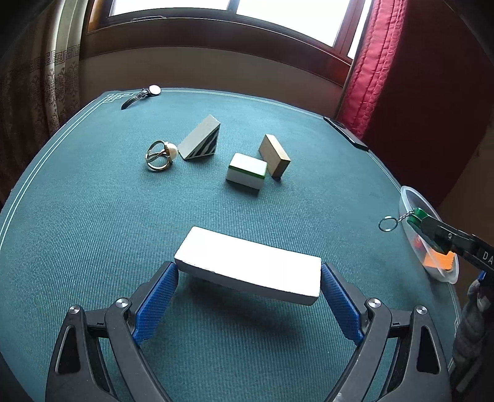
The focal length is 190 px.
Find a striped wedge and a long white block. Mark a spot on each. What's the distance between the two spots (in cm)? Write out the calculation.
Striped wedge: at (200, 144), depth ~ 20.5 cm
Long white block: at (248, 264), depth ~ 10.9 cm
Gap across the image ~ 12.0 cm
Depth gap = 20.5 - 10.9 = 9.6 cm
Distance = sqrt(gap across the image**2 + depth gap**2) = sqrt(12.0**2 + 9.6**2) = 15.4 cm
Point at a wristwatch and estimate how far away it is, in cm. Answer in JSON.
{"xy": [142, 94], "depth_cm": 30.1}
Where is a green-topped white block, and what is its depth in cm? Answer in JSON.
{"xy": [247, 170], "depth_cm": 19.1}
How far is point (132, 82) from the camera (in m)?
0.465
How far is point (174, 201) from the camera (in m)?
0.167
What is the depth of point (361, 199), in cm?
25.7
